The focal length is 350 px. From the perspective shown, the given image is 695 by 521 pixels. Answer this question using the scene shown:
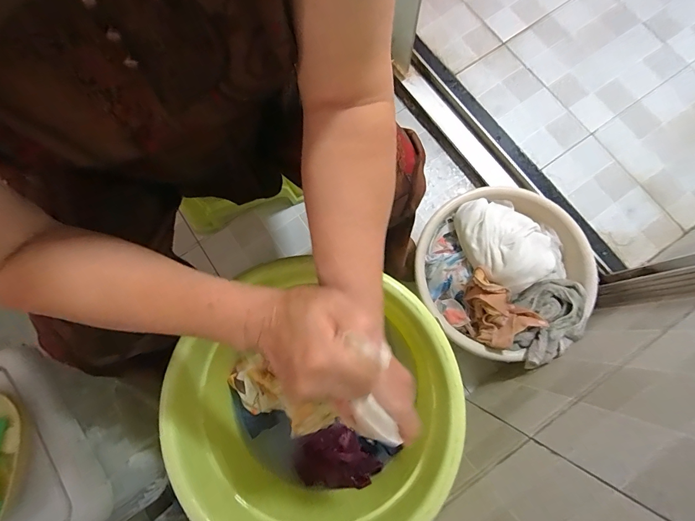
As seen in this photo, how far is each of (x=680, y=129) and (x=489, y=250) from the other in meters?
0.638

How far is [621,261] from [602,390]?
16.39 inches

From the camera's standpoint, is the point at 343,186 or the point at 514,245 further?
the point at 514,245

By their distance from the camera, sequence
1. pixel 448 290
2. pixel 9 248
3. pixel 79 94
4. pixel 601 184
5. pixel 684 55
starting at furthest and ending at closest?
pixel 684 55 → pixel 601 184 → pixel 448 290 → pixel 9 248 → pixel 79 94

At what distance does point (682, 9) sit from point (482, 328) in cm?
101.2

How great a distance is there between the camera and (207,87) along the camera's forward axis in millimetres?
265

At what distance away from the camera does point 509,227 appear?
617 mm

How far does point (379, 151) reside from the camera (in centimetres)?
30.4

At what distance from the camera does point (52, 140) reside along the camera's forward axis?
0.243 metres

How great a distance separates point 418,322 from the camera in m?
0.437

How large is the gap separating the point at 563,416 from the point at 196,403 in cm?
46.6

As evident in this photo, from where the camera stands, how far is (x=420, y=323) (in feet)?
1.428

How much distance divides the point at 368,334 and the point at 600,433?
29.9 cm

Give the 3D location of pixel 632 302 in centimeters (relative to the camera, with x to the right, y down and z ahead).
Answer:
(48.4, 7.2, 59.8)

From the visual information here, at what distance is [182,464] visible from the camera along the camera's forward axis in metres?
0.421

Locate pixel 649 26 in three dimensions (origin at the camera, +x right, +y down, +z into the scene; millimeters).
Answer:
(766, -592, 891)

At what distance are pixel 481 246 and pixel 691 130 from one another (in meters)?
0.659

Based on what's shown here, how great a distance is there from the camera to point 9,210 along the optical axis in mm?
252

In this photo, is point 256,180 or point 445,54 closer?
point 256,180

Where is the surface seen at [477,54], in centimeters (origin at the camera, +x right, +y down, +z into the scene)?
(31.6, -50.2, 85.6)

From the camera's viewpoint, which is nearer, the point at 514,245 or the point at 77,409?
the point at 77,409

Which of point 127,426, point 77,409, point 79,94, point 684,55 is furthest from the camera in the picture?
point 684,55

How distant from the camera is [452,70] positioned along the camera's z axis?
85.1 centimetres
